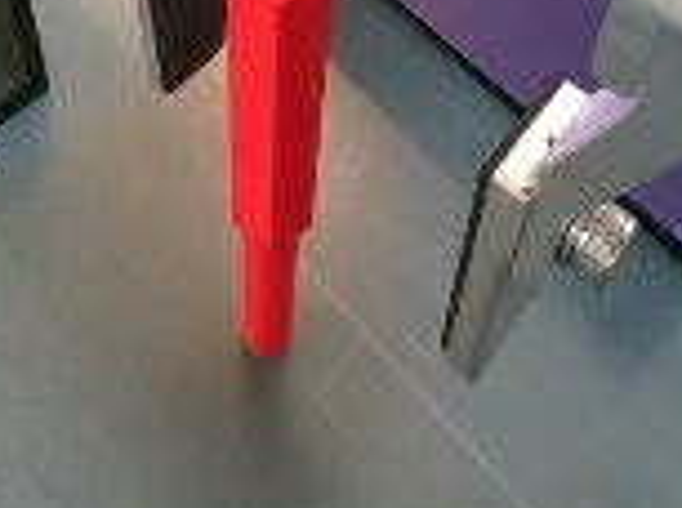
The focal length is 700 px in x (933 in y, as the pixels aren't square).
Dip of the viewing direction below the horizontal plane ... 52 deg
